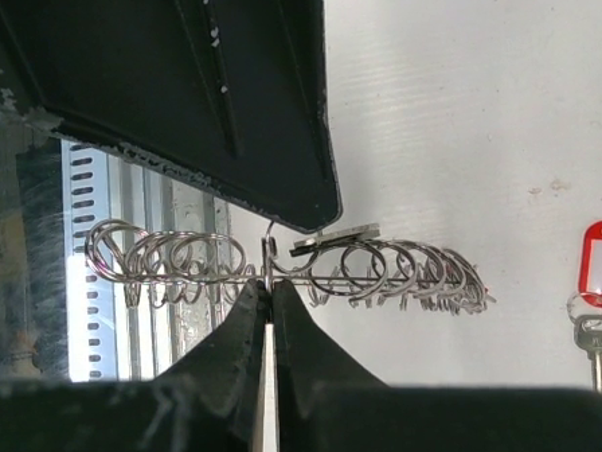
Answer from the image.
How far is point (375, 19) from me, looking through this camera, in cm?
34.5 cm.

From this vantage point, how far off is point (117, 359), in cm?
35.5 cm.

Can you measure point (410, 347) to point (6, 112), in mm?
276 mm.

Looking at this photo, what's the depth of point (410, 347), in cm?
31.7 cm.

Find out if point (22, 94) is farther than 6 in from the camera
No.

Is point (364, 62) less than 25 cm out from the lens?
No.

